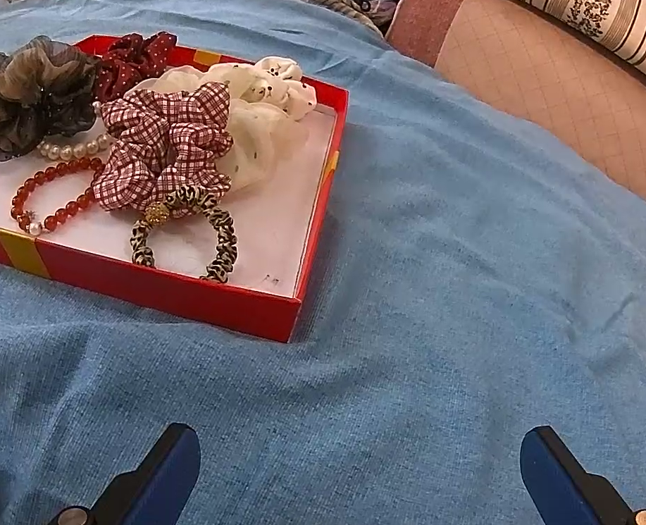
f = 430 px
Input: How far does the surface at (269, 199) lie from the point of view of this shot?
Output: about 26.9 cm
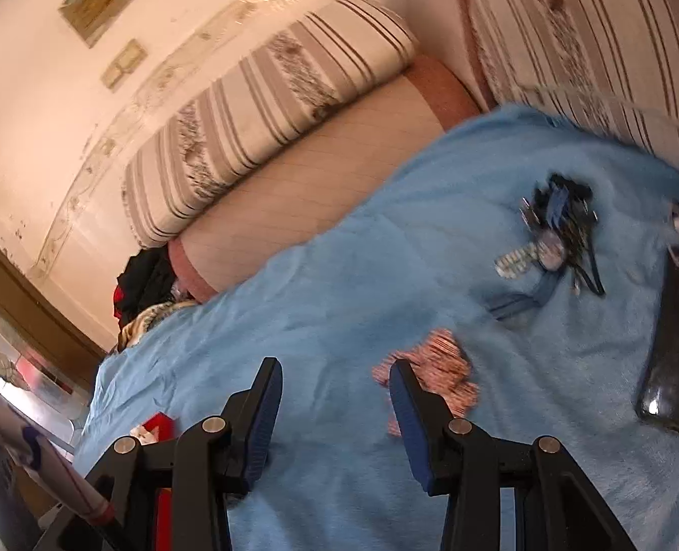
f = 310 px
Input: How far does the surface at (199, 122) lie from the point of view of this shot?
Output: about 57.7 cm
